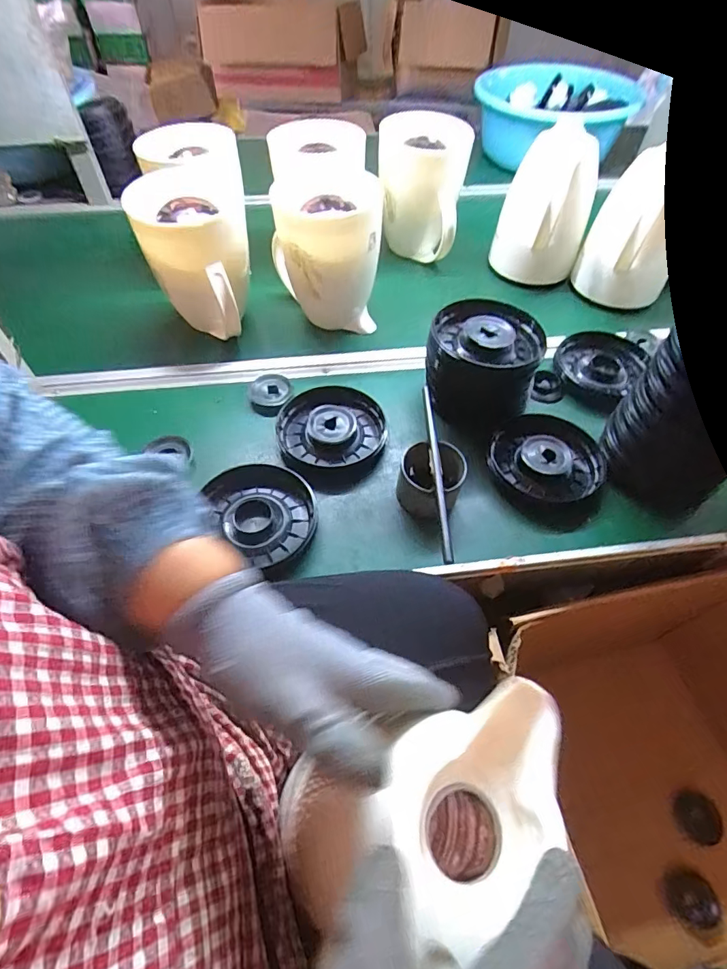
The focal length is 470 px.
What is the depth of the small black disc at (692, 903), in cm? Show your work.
Edges: (692, 869), (692, 930)
True size ~ 8.5 cm
Size in pixels = 930 - 869 = 61 px
Distance from the camera = focal length * true size / size in pixels = 470 * 8.5 / 61 = 65.5 cm
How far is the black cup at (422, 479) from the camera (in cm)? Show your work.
Edges: (427, 441), (427, 521)
True size ~ 9.3 cm
Size in pixels = 521 - 441 = 80 px
Distance from the camera = focal length * true size / size in pixels = 470 * 9.3 / 80 = 54.6 cm
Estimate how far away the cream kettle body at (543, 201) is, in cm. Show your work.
Edges: (574, 115), (520, 285)
True size ~ 29.3 cm
Size in pixels = sqrt((574 - 520)**2 + (285 - 115)**2) = 178 px
Distance from the camera = focal length * true size / size in pixels = 470 * 29.3 / 178 = 77.4 cm
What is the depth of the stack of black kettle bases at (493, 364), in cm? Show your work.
Edges: (485, 299), (485, 429)
True size ~ 17.1 cm
Size in pixels = 429 - 299 = 130 px
Distance from the camera = focal length * true size / size in pixels = 470 * 17.1 / 130 = 61.8 cm
